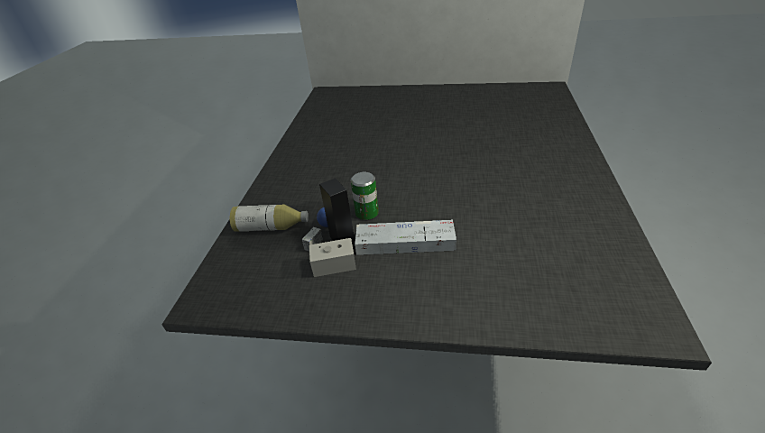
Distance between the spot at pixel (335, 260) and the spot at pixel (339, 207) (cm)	12.5
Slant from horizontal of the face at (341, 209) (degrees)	90
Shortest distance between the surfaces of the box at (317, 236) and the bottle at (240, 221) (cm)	4.3
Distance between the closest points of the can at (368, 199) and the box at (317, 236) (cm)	12.0
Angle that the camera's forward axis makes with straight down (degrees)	51
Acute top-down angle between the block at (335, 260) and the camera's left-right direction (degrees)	10
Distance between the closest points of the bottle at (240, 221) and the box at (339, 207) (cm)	7.4
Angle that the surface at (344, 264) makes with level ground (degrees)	90
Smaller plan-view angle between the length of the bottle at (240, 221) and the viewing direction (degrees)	85
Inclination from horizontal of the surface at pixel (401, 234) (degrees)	0
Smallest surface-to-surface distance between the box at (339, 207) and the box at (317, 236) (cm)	2.0
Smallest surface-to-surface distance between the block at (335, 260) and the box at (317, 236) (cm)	3.0
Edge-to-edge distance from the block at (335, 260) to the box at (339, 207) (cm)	1.9
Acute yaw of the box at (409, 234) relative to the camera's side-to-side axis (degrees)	1
